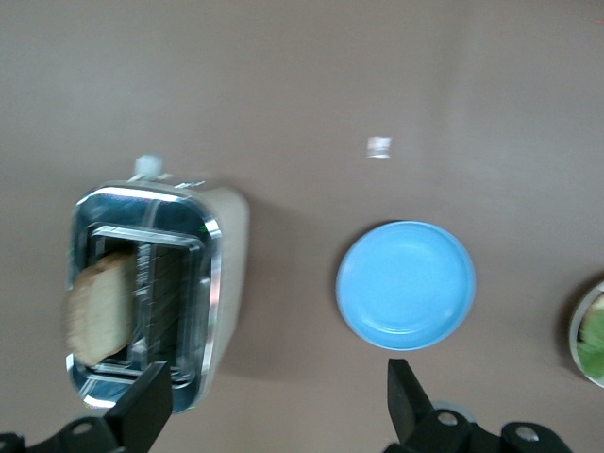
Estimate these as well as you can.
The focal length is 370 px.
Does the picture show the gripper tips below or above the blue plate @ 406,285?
The gripper tips appear below the blue plate @ 406,285 in the picture.
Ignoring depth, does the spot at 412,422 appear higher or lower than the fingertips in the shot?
The spot at 412,422 is lower in the shot.
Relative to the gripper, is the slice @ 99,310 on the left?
yes
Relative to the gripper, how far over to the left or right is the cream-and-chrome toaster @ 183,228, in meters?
From here, 0.108 m to the left.
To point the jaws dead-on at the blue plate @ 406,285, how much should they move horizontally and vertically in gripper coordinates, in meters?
You'd move 0.163 m to the right and 0.055 m down.
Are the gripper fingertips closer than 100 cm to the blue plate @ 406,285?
yes
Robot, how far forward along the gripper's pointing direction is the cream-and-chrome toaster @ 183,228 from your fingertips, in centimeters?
19.7 cm or so.
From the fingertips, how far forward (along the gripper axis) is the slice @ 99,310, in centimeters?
Estimated 18.1 cm.
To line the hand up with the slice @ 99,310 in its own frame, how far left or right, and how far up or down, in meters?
The alignment correction needed for the slice @ 99,310 in the gripper's frame is 0.187 m to the left and 0.031 m down.
